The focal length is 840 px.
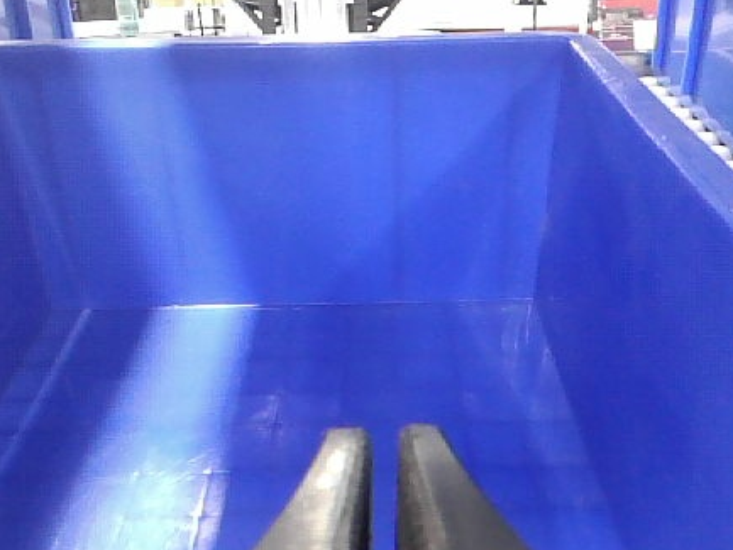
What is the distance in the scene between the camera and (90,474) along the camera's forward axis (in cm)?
40.4

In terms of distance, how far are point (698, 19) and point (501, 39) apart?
47.4cm

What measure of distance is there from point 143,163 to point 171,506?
0.21 m

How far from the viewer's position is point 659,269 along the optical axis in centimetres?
31.4

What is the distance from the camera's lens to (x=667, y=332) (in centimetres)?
30.6

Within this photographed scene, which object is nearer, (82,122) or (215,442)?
(215,442)

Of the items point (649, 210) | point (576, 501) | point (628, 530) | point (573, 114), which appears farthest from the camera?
point (573, 114)

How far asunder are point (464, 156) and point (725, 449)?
26.8cm

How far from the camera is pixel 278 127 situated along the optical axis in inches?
18.97

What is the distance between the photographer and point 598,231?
39.5cm

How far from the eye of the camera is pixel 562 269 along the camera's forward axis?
46.0 cm

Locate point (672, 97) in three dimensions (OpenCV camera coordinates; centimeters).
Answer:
(32.8, -19.1, 89.8)

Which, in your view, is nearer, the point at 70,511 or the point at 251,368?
the point at 70,511

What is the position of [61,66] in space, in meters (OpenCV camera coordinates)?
(-0.168, -0.115, 0.467)

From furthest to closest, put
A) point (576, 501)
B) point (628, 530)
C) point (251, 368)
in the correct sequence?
point (251, 368), point (576, 501), point (628, 530)

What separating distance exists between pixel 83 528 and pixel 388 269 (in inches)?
9.29

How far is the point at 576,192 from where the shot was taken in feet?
1.42

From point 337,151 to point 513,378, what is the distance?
165mm

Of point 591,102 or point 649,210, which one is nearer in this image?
point 649,210

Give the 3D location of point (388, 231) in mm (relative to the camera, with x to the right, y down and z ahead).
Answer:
(13, -27, 512)

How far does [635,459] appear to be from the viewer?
340 millimetres

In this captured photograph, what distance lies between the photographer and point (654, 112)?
35.2cm

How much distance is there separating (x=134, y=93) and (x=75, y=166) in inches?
2.36
